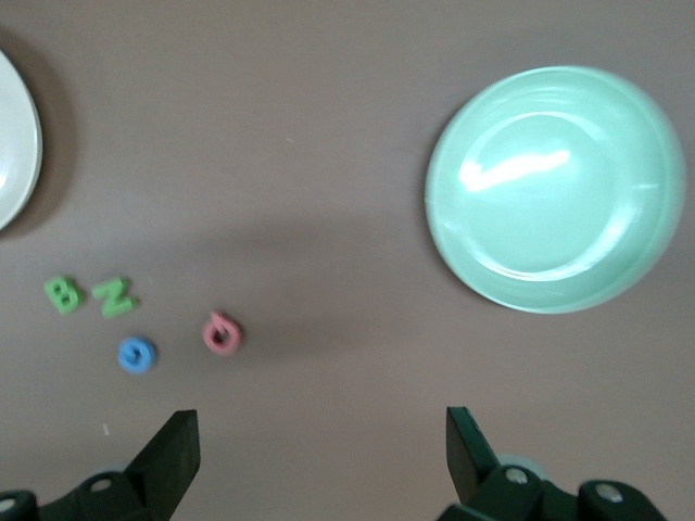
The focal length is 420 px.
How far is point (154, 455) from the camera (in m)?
0.116
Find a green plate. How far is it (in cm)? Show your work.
Location: (556, 187)
Endpoints: (517, 75), (593, 304)
Apparent size = sqrt((593 - 517)**2 + (304 - 75)**2) = 241 px
Physical size ~ 19.8 cm
Distance from the camera = focal length * physical size / apparent size = 420 * 19.8 / 241 = 34.5 cm
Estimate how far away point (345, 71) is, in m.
0.356
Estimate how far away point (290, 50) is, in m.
0.355
